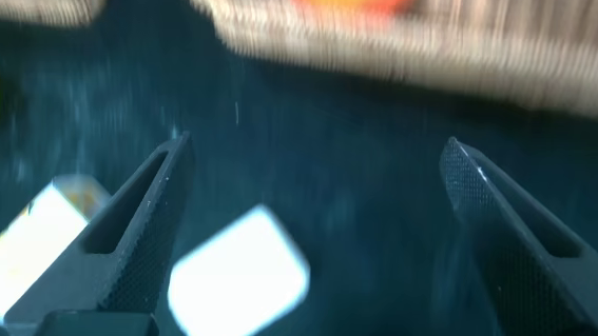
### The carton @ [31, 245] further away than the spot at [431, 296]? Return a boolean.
false

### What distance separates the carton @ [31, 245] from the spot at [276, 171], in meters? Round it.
Roughly 0.16 m.

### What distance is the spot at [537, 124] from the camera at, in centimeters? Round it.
Its depth is about 23 cm.

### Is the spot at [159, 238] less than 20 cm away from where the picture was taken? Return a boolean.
true

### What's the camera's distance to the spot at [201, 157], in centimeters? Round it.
Around 24 cm.

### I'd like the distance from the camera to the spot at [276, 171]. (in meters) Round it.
Roughly 0.23 m.

